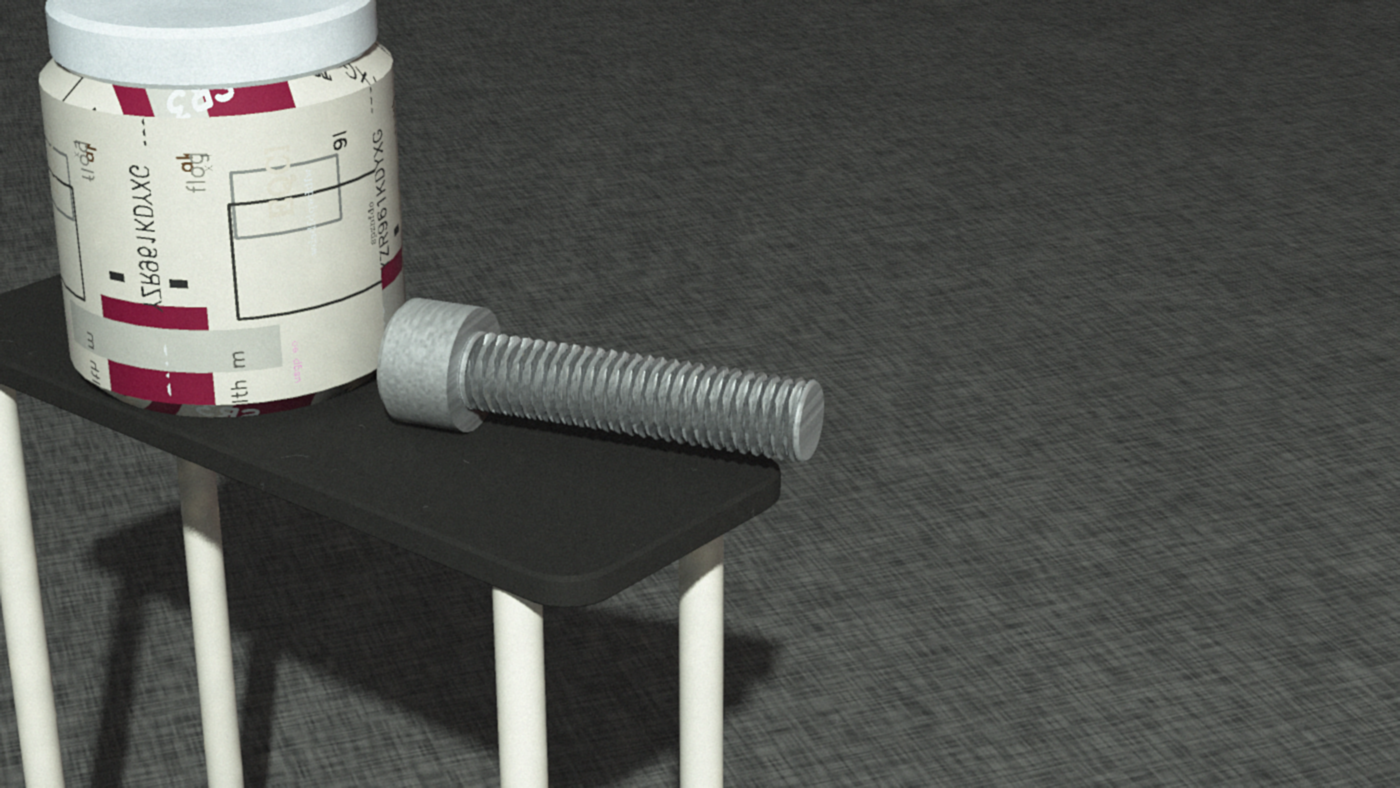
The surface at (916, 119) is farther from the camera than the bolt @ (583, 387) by 103.6 centimeters.
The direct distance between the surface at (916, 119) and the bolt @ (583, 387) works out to 106.6 centimeters.
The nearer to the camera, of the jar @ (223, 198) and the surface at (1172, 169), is the jar @ (223, 198).
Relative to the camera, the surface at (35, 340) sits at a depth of 65.3 centimeters.
